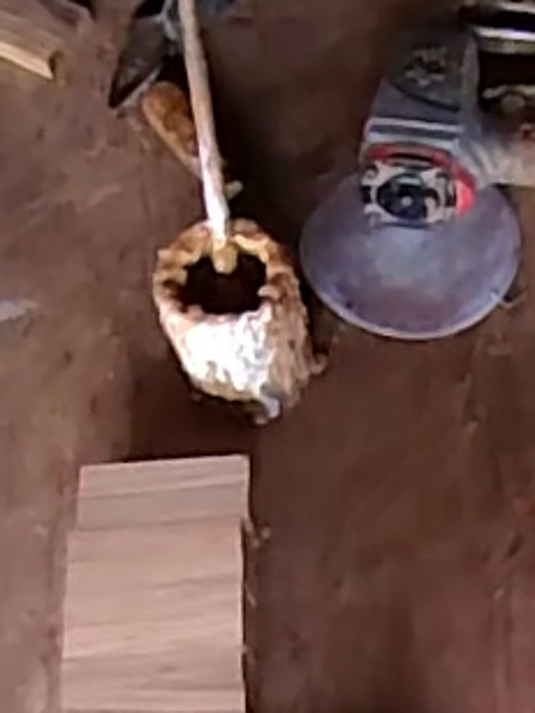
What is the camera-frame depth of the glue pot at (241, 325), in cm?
63.6
